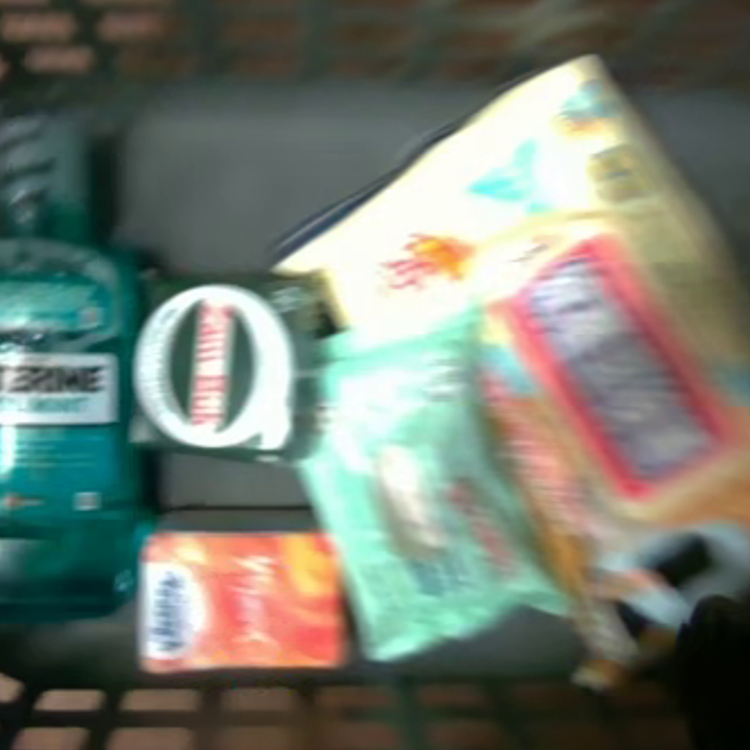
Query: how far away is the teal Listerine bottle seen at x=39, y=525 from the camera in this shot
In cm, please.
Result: 25.5
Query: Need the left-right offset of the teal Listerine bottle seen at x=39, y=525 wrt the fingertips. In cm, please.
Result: left: 9.7
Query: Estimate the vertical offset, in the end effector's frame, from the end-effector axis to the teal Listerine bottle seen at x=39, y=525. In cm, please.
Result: down: 8.5
